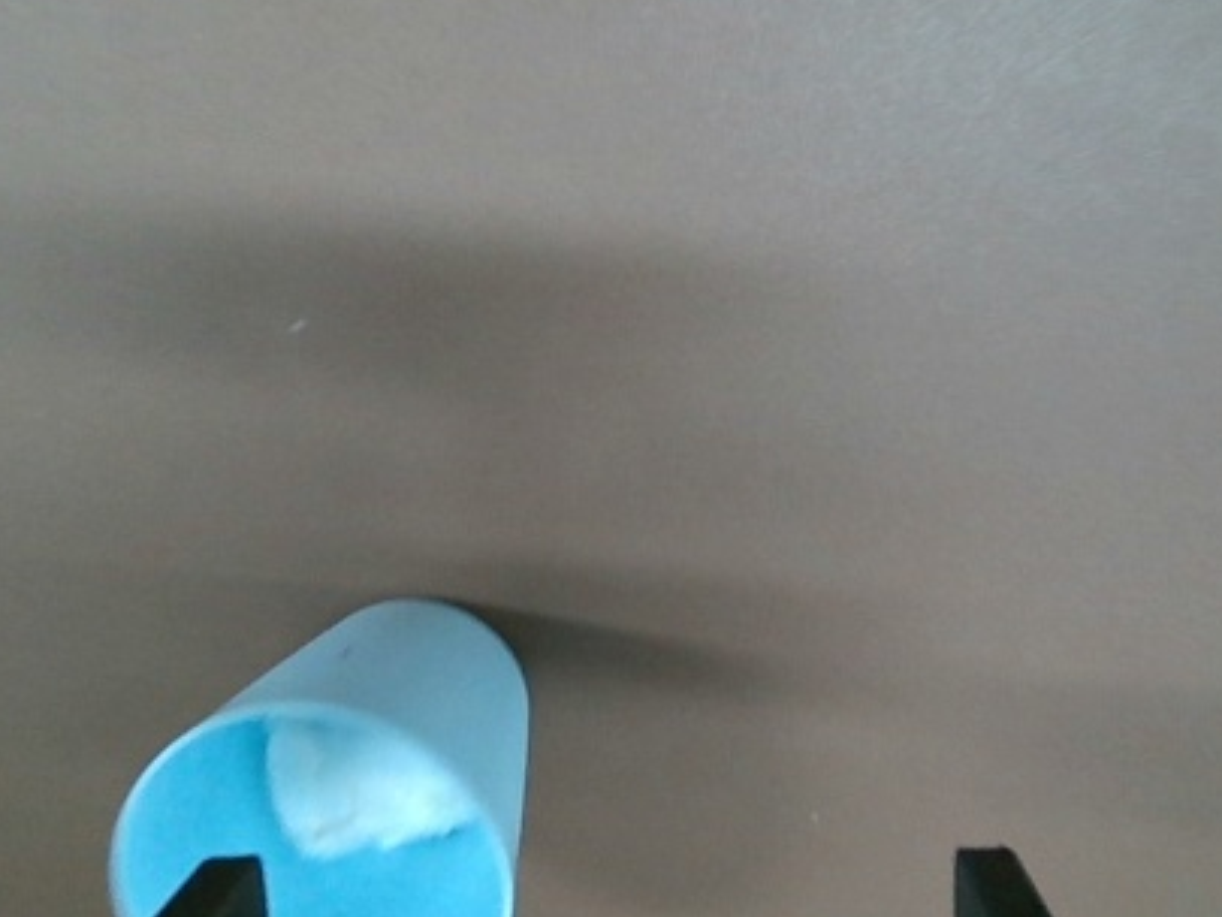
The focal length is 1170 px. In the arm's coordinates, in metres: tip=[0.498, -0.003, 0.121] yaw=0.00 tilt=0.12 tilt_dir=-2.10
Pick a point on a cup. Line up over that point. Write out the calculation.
Cup: at (366, 767)
Spot straight below the gripper: (674, 569)
Offset right in the picture ≈ -0.074 m
Offset up in the picture ≈ -0.043 m
Picture right, in the arm's axes = (cos(yaw), sin(yaw)) = (cos(0.00), sin(0.00)) = (1.000, 0.000)
Picture up, in the arm's axes = (-sin(yaw), cos(yaw)) = (0.000, 1.000)
Move = offset right * picture right + offset up * picture up = -0.074 * (1.000, 0.000) + (-0.043) * (0.000, 1.000) = (-0.074, -0.043) m
Goal = tip + move = (0.498, -0.003) + (-0.074, -0.043) = (0.424, -0.046) m
Distance to move = sqrt((-0.074)^2 + (-0.043)^2) = 0.086 m
Lined up already (within 0.02 m)? 0.086 >= 0.02, so no
